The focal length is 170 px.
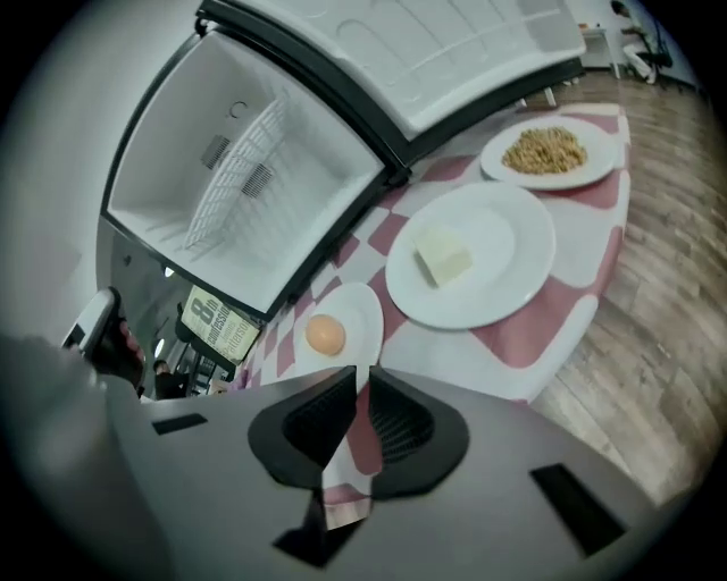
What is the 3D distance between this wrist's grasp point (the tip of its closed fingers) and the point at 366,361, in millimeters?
50

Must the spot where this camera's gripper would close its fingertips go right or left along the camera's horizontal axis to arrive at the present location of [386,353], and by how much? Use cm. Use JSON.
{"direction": "right", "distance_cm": 2.7}

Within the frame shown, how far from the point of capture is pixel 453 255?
0.11 metres

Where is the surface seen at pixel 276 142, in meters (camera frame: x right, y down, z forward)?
(-0.222, -0.368, 0.332)

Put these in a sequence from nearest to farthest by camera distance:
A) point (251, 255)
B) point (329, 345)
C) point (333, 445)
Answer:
point (333, 445)
point (329, 345)
point (251, 255)

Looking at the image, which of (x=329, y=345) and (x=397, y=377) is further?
(x=329, y=345)

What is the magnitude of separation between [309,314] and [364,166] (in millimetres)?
301

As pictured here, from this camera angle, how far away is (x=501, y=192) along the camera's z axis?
0.388 ft

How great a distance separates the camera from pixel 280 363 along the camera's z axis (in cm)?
29.0

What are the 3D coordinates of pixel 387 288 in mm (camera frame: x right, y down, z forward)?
(24, 1, 169)

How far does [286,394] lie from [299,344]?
213 mm

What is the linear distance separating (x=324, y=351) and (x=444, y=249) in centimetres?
15.5

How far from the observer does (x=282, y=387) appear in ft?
0.24

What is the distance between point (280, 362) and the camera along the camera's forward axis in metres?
0.29

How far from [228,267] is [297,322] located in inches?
8.60

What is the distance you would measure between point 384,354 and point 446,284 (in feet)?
0.26

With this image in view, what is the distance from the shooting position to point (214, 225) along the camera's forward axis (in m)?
0.34

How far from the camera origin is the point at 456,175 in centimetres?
19.3

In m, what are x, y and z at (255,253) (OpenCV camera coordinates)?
(-0.325, -0.101, 0.459)

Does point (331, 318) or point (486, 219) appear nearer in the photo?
point (486, 219)

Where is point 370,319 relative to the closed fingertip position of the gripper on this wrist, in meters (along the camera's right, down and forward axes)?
(0.014, -0.020, 0.070)

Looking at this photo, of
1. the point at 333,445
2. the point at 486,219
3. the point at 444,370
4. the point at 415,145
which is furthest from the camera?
the point at 415,145

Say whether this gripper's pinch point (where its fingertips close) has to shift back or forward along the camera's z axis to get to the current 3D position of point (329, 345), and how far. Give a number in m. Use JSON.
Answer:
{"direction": "forward", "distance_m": 0.071}

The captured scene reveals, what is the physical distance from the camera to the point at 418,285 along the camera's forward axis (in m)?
0.15

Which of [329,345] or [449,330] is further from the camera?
[329,345]

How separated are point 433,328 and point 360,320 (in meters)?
0.09

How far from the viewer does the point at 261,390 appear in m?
0.07
